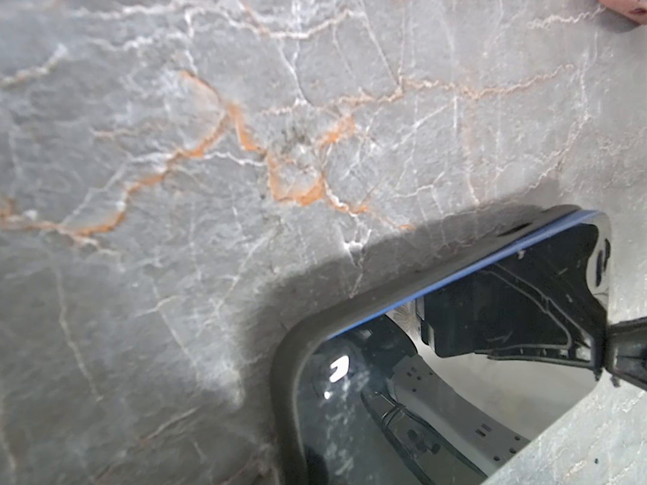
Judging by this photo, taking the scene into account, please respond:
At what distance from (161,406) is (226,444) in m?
0.019

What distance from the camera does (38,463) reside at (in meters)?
0.067

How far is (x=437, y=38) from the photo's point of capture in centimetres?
12.5

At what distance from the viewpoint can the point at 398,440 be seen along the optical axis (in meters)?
0.108

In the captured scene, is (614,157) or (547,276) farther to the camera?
(614,157)

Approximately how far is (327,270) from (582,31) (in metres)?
0.159

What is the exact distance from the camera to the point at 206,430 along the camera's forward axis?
0.086 meters

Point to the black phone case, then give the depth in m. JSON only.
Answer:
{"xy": [285, 382], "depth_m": 0.092}

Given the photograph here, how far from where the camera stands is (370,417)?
10.2 centimetres

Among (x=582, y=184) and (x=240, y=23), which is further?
(x=582, y=184)

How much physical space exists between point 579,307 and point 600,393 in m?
0.101

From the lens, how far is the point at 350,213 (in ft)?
0.355

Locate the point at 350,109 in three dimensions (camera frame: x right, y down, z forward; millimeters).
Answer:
(7, -32, 106)

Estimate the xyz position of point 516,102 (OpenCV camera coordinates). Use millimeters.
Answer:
(69, -47, 153)

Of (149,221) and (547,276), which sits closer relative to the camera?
(149,221)

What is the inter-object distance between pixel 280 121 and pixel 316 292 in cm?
4.0

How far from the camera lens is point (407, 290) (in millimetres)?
111

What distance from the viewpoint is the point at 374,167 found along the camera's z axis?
0.112m
